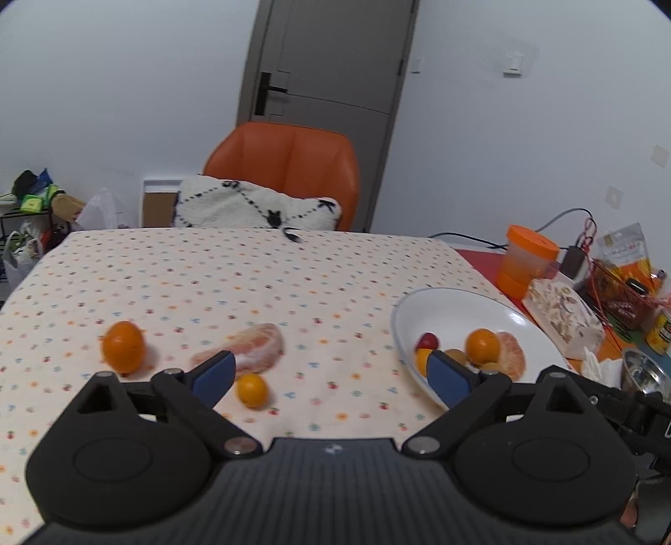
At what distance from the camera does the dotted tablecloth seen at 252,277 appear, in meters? Close to 0.371 meters.
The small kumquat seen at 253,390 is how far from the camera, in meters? 0.207 meters, roughly.
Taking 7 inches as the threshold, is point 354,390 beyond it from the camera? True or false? True
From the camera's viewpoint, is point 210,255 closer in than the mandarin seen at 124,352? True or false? False
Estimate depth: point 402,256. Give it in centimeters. Roughly 50.5 centimeters.
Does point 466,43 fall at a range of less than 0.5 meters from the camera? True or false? False
